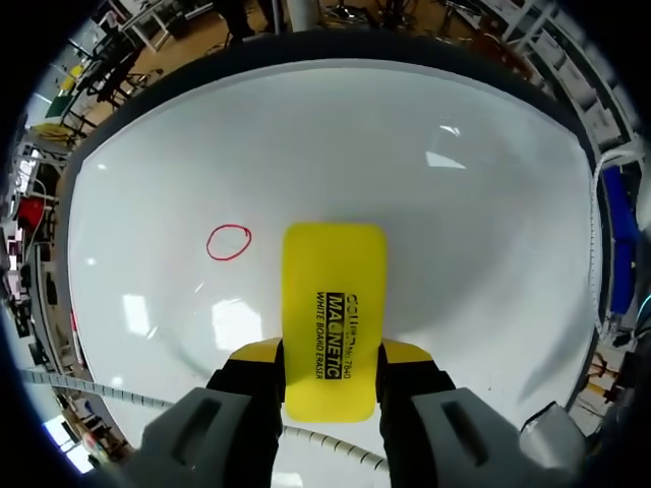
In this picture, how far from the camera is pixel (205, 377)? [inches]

Maybe 5.2 in.

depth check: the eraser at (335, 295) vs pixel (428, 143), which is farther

Probably pixel (428, 143).

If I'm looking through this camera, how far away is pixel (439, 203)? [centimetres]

It's about 13.0 cm away.

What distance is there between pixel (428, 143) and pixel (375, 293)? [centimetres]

Looks like 11.6 cm.

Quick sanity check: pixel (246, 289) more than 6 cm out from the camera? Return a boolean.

true

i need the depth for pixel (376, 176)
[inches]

I'd say 5.2 in.

